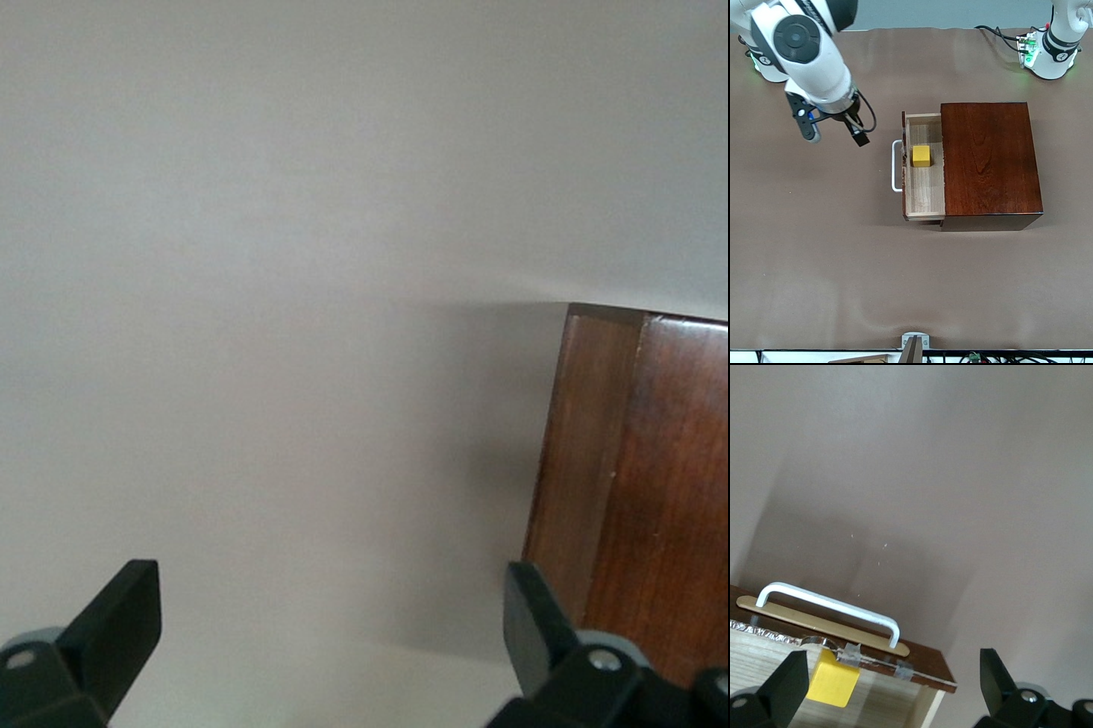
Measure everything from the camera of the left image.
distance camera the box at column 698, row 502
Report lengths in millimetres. Around 399 mm.
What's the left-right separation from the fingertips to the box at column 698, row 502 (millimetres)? 235 mm to the right.
